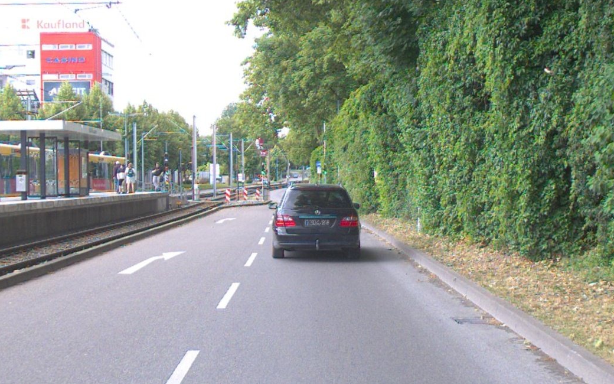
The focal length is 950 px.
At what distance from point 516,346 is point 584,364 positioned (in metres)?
1.31

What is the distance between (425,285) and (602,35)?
14.3 feet

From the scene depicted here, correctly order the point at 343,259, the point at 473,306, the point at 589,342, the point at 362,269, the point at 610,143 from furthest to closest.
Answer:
the point at 343,259 > the point at 362,269 > the point at 473,306 > the point at 610,143 > the point at 589,342

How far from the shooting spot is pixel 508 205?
50.4 ft

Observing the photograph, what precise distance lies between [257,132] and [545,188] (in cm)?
5657

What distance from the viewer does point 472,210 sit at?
1797 centimetres

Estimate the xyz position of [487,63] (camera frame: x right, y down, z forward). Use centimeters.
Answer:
(295, -200, 1552)

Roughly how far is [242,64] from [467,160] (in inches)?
2180

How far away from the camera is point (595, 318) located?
9.49 m

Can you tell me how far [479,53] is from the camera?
1544 centimetres

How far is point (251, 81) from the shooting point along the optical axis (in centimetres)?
6986

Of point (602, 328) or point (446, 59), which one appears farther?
point (446, 59)

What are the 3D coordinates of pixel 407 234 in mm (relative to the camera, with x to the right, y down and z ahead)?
(2614, 1047, 24698)

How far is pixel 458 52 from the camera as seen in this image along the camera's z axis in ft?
55.5

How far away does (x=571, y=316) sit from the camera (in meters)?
9.85

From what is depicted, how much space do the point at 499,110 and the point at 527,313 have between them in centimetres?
569

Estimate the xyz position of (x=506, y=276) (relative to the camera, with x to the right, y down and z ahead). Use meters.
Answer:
(2.89, 1.17, 13.77)

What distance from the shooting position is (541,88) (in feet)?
47.5

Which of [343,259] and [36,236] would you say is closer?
[343,259]

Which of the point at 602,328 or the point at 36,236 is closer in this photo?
the point at 602,328

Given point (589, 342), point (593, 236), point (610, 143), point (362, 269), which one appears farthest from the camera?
point (362, 269)

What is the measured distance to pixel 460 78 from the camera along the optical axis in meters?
17.2

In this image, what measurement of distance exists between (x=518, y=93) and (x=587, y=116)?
248 cm
